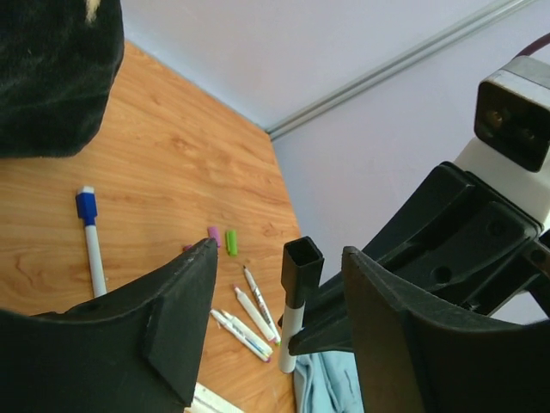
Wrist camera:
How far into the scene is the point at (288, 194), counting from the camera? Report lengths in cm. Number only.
82.2
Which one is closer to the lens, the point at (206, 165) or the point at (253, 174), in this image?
point at (206, 165)
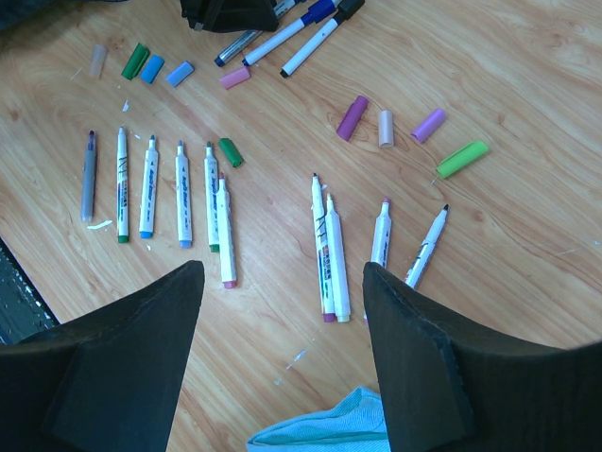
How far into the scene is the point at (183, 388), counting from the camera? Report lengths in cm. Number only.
35.4
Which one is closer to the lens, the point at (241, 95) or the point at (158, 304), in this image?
point at (158, 304)
